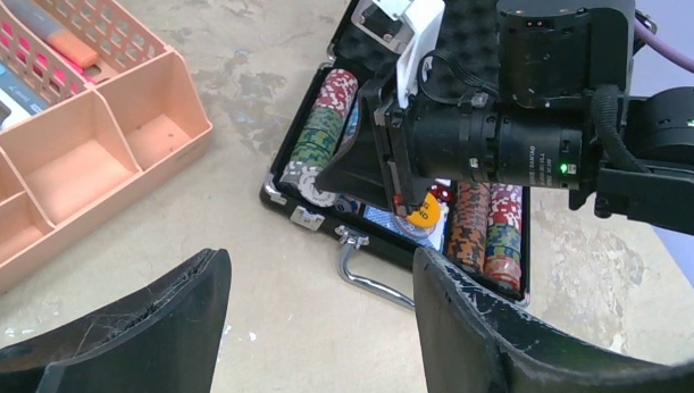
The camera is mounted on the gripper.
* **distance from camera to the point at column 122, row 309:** 9.4 centimeters.
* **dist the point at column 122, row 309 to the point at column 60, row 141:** 35.1 centimeters.
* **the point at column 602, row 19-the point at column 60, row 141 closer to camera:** The point at column 602, row 19.
